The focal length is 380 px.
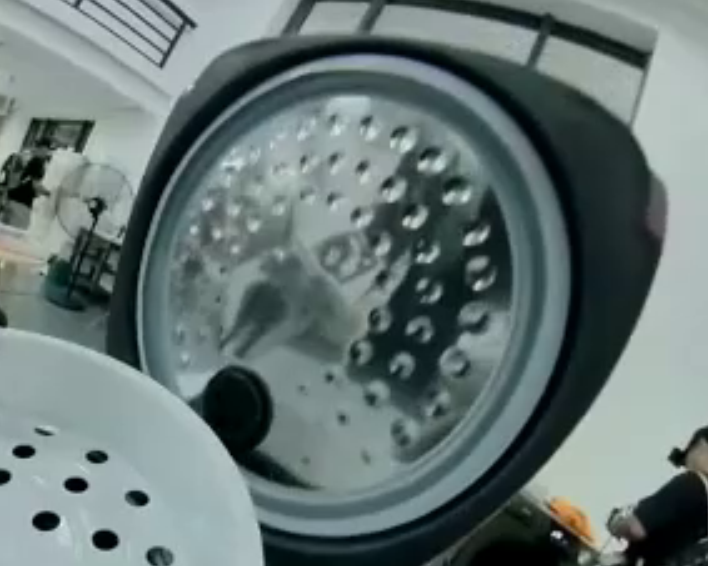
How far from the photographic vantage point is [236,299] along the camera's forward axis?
8.06 inches

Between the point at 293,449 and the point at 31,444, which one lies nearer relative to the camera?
the point at 31,444

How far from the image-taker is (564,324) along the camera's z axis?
13.7cm

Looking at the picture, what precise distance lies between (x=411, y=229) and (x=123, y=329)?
185mm

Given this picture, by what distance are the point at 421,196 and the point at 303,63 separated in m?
0.10

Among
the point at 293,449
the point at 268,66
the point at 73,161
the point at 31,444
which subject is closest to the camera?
the point at 31,444

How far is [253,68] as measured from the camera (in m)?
0.21

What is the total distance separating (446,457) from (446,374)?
0.03 meters

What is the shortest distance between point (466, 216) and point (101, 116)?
6313 millimetres

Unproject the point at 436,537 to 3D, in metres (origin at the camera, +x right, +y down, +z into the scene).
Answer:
(0.039, 0.096, 0.132)

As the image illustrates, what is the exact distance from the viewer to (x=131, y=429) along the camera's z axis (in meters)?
0.14

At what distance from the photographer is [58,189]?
3.98 meters

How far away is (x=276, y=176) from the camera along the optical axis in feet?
0.68

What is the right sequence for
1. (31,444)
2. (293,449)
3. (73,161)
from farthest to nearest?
(73,161) → (293,449) → (31,444)

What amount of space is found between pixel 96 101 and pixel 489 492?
599.5cm

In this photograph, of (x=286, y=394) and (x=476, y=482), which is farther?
(x=286, y=394)

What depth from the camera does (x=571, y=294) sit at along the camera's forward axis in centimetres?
13.8

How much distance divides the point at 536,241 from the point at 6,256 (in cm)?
180.5

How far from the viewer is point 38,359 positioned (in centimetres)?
14.0

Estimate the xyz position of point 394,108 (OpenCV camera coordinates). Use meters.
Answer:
(0.021, -0.081, 0.187)

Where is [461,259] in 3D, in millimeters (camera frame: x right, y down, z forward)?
(44, -10, 166)

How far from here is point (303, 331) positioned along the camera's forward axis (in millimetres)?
187

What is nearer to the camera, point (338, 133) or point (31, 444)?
point (31, 444)
